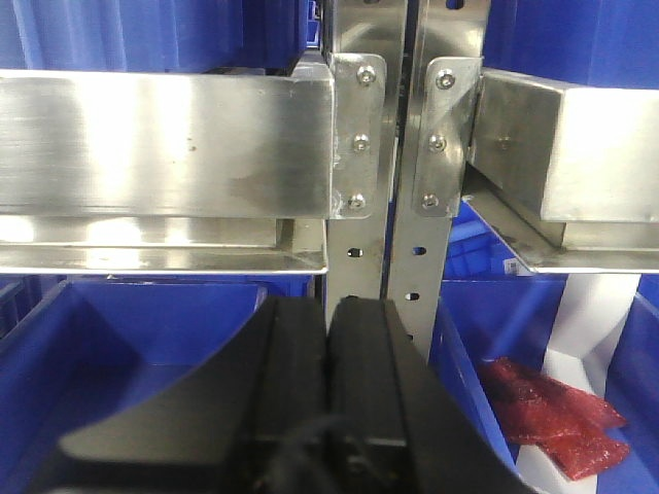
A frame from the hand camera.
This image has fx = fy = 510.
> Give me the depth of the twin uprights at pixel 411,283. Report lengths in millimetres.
438 millimetres.
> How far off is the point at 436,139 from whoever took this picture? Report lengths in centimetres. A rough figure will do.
38 centimetres.
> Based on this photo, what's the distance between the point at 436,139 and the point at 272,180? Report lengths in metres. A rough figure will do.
0.18 metres.
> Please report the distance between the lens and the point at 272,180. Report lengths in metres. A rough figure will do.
0.25 metres.
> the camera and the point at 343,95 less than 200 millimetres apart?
No.
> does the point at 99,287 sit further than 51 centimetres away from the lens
Yes.
